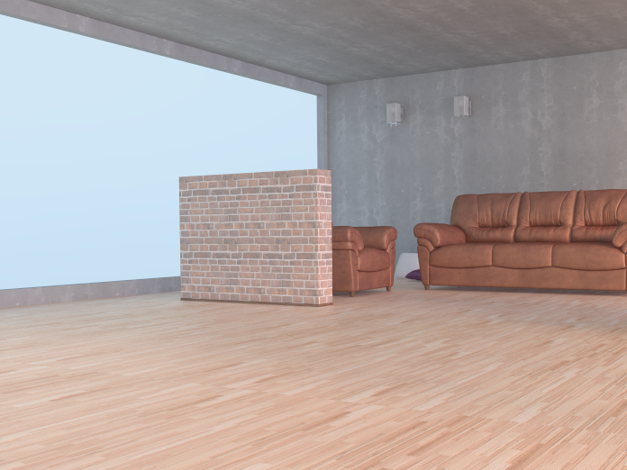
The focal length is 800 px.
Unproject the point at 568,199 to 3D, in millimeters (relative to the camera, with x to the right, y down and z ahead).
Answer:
(2491, -347, 7709)

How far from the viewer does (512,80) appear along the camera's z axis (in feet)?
29.6

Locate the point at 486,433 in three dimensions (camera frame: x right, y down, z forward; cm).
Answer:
(49, 56, 222)

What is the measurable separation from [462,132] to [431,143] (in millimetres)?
408

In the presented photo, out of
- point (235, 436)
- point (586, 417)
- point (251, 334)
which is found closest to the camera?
point (235, 436)

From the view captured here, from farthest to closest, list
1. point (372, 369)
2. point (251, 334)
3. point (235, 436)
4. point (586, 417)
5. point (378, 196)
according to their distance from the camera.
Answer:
point (378, 196) > point (251, 334) > point (372, 369) > point (586, 417) > point (235, 436)

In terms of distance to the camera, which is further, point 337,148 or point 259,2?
point 337,148

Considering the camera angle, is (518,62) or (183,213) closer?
(183,213)

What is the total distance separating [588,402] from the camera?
8.56ft

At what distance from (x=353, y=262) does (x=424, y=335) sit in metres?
2.64

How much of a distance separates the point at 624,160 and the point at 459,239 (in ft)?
6.59

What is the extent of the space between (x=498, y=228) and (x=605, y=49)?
2.27 meters

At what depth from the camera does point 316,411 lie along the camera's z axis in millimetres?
2549

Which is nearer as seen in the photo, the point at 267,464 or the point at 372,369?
the point at 267,464

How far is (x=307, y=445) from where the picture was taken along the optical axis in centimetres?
214

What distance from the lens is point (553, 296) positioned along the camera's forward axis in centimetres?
678

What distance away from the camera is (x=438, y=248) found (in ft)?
25.2

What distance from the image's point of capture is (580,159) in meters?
8.60

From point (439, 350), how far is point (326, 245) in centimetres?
252

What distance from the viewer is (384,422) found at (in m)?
2.38

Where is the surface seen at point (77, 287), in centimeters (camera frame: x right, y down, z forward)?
(-205, 46, 700)

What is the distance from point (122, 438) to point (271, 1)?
5044 millimetres

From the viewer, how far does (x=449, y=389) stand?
9.38ft
